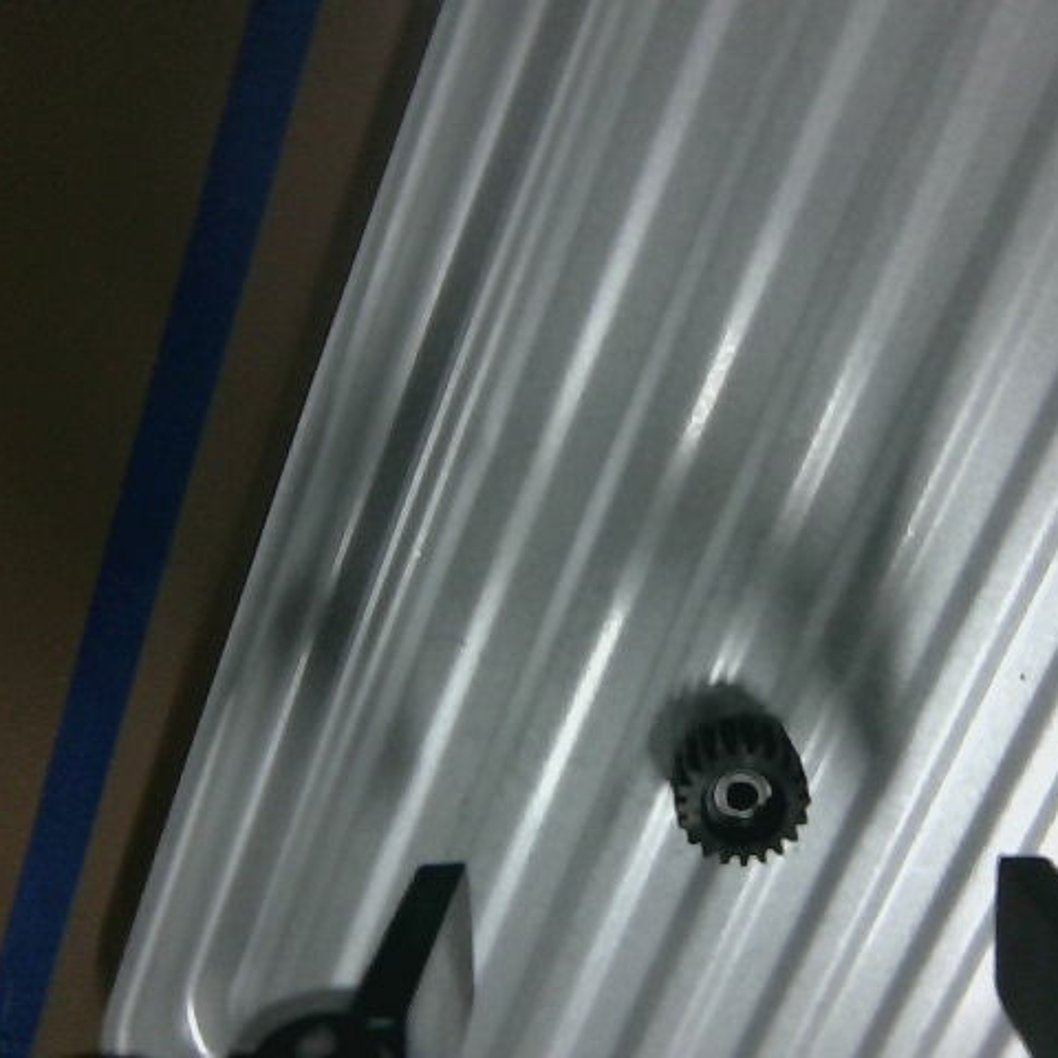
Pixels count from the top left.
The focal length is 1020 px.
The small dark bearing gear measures 2.1 centimeters across.
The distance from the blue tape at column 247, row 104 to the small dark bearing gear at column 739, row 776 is 12.8 centimeters.
